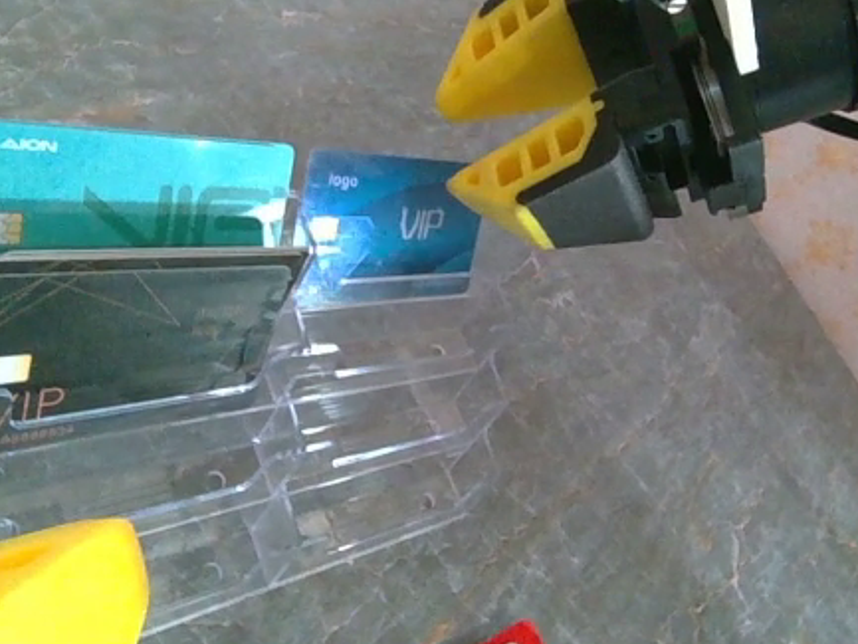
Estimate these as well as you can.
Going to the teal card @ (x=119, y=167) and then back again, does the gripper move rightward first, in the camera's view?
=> No.
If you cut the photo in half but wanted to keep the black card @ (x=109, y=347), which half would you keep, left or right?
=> Left.
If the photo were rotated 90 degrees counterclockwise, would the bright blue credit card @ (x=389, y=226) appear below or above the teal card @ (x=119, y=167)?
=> Above.
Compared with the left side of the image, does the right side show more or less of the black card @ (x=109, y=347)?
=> Less.
